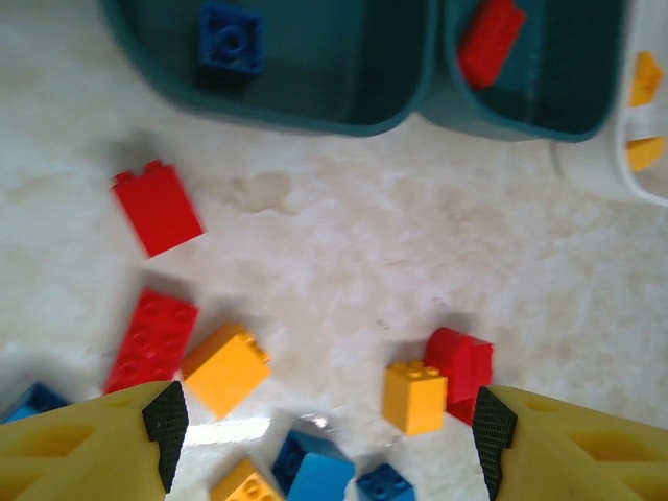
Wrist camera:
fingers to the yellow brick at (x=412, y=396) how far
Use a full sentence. The gap from the gripper tips to the yellow brick at (x=412, y=396) is around 20.4 cm.
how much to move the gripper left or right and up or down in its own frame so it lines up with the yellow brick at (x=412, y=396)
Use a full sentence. The sideways and vertical offset from the gripper's axis to the yellow brick at (x=412, y=396) is 5.6 cm to the right and 13.7 cm down.
